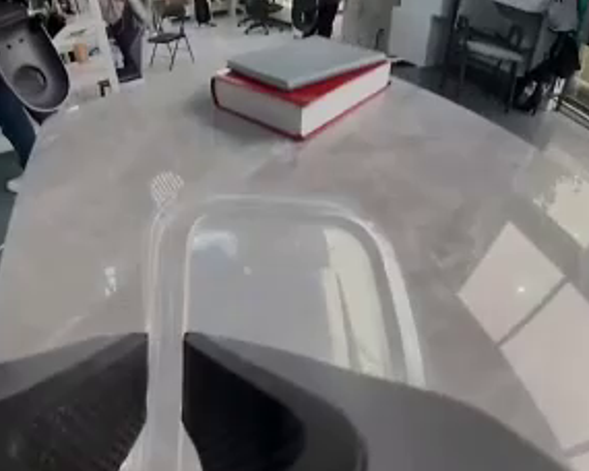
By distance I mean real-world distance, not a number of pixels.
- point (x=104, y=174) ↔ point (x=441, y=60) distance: 3389 mm.
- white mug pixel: Not in frame.
